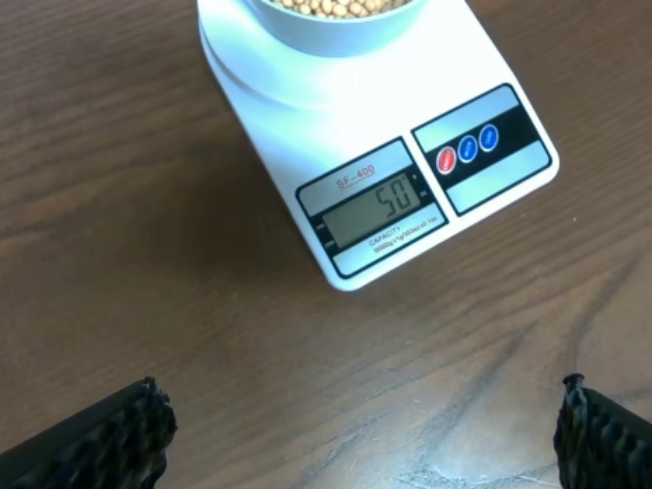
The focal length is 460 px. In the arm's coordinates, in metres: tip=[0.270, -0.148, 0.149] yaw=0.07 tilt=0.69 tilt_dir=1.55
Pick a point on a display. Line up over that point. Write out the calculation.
Display: at (387, 202)
Spot straight below the gripper: (344, 379)
Gap right in the picture ≈ 0.021 m
Gap up in the picture ≈ 0.095 m
Picture right, in the arm's axes = (cos(yaw), sin(yaw)) = (cos(0.07), sin(0.07)) = (0.998, 0.070)
Picture up, in the arm's axes = (-sin(yaw), cos(yaw)) = (-0.070, 0.998)
Move = gap right × picture right + gap up × picture up = 0.021 × (0.998, 0.070) + 0.095 × (-0.070, 0.998) = (0.014, 0.096) m
New position = tip + move = (0.270, -0.148) + (0.014, 0.096) = (0.284, -0.052) m
Length of the move = √(0.014² + 0.096²) = 0.097 m
Lined up before moving (within 0.02 m)? 0.097 ≥ 0.02, so no
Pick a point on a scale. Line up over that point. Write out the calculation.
Scale: at (397, 133)
Spot straight below the gripper: (344, 379)
Gap right in the picture ≈ 0.025 m
Gap up in the picture ≈ 0.133 m
Picture right, in the arm's axes = (cos(yaw), sin(yaw)) = (cos(0.07), sin(0.07)) = (0.998, 0.070)
Picture up, in the arm's axes = (-sin(yaw), cos(yaw)) = (-0.070, 0.998)
Move = gap right × picture right + gap up × picture up = 0.025 × (0.998, 0.070) + 0.133 × (-0.070, 0.998) = (0.016, 0.134) m
New position = tip + move = (0.270, -0.148) + (0.016, 0.134) = (0.286, -0.014) m
Length of the move = √(0.016² + 0.134²) = 0.135 m
Lined up before moving (within 0.02 m)? 0.135 ≥ 0.02, so no
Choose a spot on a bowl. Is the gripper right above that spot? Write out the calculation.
Bowl: at (318, 35)
Spot straight below the gripper: (344, 379)
Gap right in the picture ≈ -0.017 m
Gap up in the picture ≈ 0.155 m
Picture right, in the arm's axes = (cos(yaw), sin(yaw)) = (cos(0.07), sin(0.07)) = (0.998, 0.070)
Picture up, in the arm's axes = (-sin(yaw), cos(yaw)) = (-0.070, 0.998)
Move = gap right × picture right + gap up × picture up = -0.017 × (0.998, 0.070) + 0.155 × (-0.070, 0.998) = (-0.028, 0.153) m
New position = tip + move = (0.270, -0.148) + (-0.028, 0.153) = (0.242, 0.005) m
Length of the move = √((-0.028)² + 0.153²) = 0.156 m
Lined up (within 0.02 m)? 0.156 ≥ 0.02, so no
